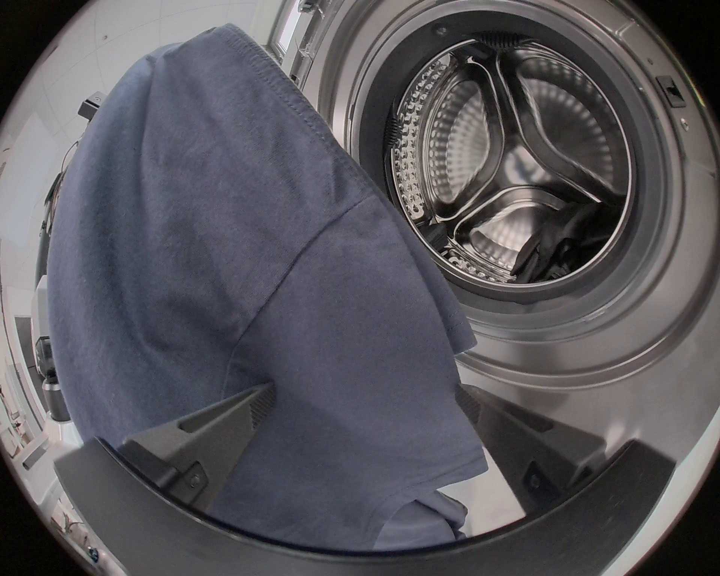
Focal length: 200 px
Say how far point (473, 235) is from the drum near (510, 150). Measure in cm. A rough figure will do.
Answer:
Approximately 22 centimetres
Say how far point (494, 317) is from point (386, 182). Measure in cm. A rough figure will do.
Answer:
Approximately 24 centimetres
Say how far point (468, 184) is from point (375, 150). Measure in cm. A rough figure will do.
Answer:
Approximately 28 centimetres
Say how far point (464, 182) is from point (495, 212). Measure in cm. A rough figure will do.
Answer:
Approximately 10 centimetres
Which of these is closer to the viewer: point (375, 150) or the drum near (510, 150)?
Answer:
Point (375, 150)
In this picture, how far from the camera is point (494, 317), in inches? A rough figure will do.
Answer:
Approximately 7 inches
